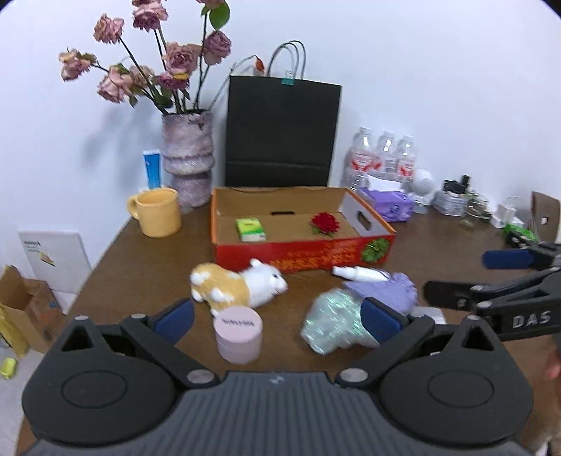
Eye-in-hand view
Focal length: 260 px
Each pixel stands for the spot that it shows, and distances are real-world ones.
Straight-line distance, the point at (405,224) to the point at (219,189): 49 cm.
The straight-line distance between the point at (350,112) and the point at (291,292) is 53 cm.
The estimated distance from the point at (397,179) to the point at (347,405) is 76 cm.
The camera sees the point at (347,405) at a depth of 5 cm.
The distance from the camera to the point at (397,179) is 70 cm.
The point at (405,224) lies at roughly 66 cm from the camera.
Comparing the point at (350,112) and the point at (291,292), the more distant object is the point at (350,112).
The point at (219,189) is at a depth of 57 cm.
